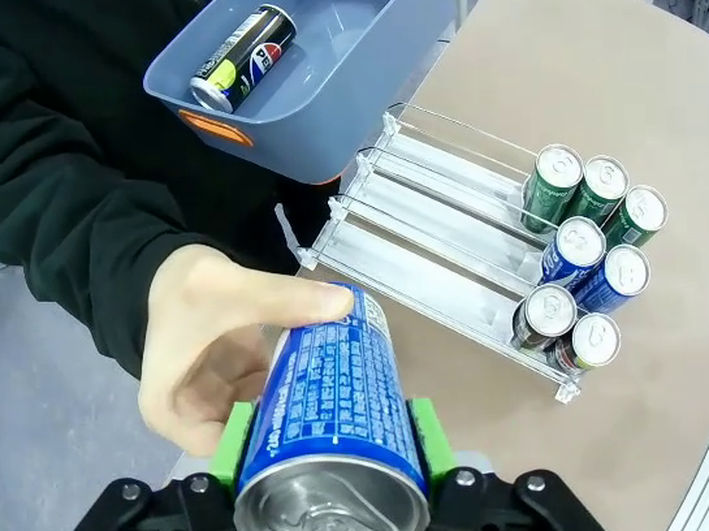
camera distance difference the point at <582, 3> vs the point at <388, 365>: 527 mm
camera depth of the point at <65, 48>: 349 mm
the point at <39, 392> distance from lens: 1605 mm
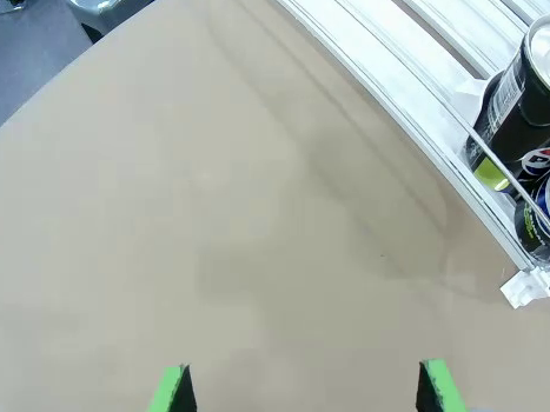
camera depth of the point at <459, 97>: 266 mm
the point at <317, 268> distance from lens: 261 mm
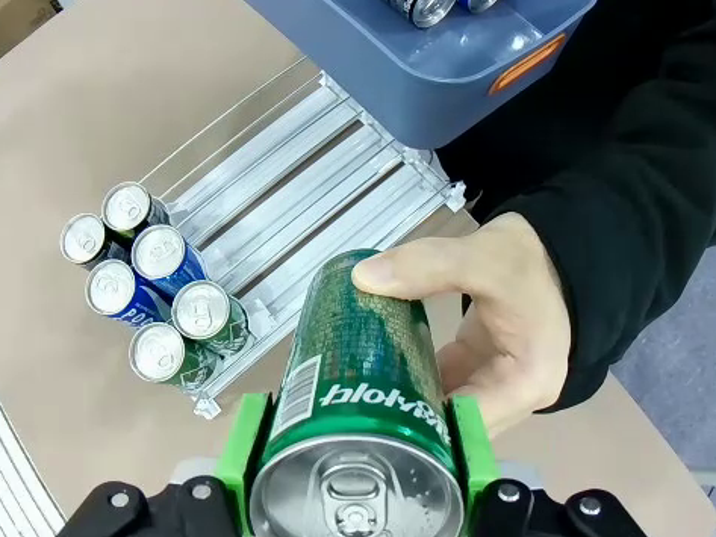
camera depth of the point at <703, 360>: 1469 mm
the point at <208, 315> distance from lens: 449 mm
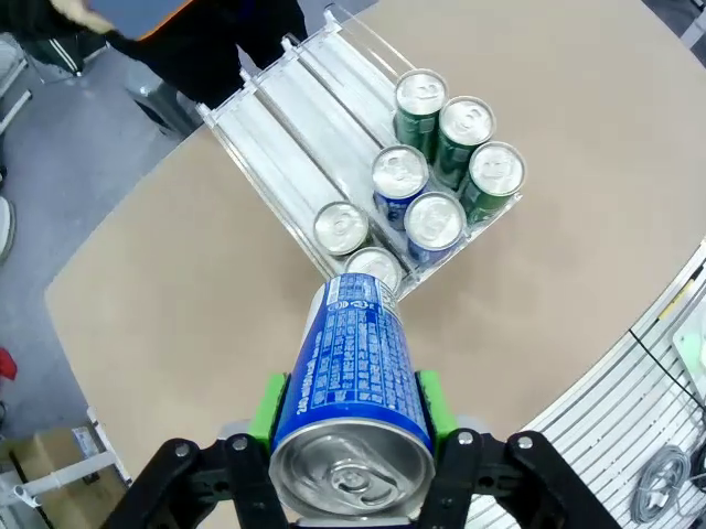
camera depth of the point at <50, 243>: 1592 mm
the point at <130, 442> distance from lens: 499 mm
